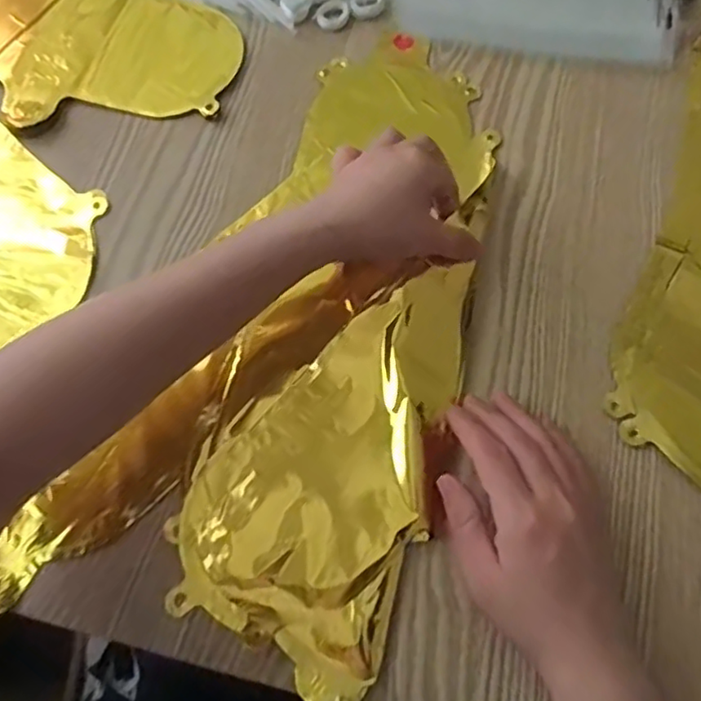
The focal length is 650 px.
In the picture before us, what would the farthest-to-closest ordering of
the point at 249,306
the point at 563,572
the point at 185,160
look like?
1. the point at 185,160
2. the point at 249,306
3. the point at 563,572

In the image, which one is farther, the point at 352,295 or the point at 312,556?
the point at 352,295

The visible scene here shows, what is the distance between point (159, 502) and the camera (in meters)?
0.395

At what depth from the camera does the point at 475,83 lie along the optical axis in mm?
467

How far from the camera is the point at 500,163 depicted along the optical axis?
442 mm

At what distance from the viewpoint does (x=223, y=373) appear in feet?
1.357

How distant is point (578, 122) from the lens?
45.0 cm

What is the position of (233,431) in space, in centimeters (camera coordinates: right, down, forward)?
(-7.0, 4.7, 40.3)

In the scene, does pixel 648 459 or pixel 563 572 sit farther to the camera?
pixel 648 459

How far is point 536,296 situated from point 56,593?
331mm

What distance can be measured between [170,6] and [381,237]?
0.314 metres

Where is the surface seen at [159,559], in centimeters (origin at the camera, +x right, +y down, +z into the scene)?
(-10.7, 11.6, 38.4)

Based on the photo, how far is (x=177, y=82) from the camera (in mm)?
484

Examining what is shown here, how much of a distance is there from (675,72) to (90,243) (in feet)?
1.445

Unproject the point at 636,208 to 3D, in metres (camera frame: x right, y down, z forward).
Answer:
(0.193, -0.096, 0.423)

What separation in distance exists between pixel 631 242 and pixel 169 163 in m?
0.328

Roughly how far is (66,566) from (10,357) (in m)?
0.141

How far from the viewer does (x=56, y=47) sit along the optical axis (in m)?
0.499

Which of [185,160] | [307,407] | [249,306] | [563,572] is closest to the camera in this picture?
[563,572]

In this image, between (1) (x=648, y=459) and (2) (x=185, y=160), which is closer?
(1) (x=648, y=459)

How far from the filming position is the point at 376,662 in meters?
0.357

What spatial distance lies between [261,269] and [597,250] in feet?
0.743

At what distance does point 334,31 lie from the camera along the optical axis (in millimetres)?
490
